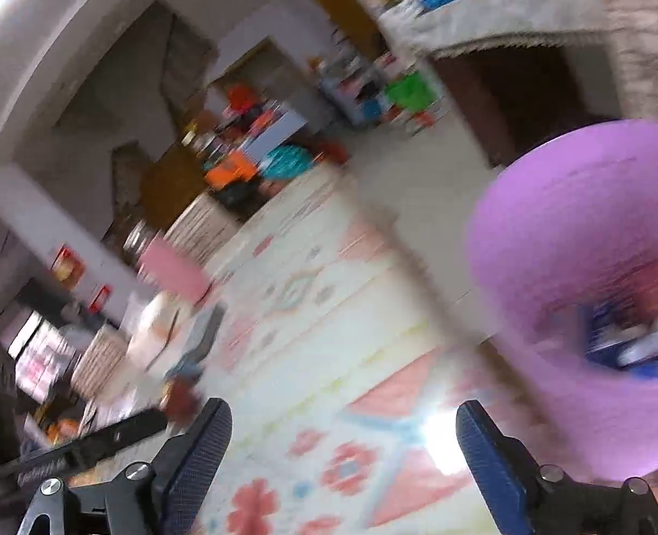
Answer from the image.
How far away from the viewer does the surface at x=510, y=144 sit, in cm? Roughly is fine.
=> 126 centimeters
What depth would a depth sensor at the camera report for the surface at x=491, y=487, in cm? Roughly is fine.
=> 7 centimeters
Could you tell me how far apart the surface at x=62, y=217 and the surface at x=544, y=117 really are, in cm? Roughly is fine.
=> 377 centimeters
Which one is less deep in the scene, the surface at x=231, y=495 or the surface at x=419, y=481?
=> The surface at x=419, y=481
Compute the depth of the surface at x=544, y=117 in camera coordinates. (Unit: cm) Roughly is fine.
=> 117 centimeters
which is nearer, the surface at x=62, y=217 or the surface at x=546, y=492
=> The surface at x=546, y=492
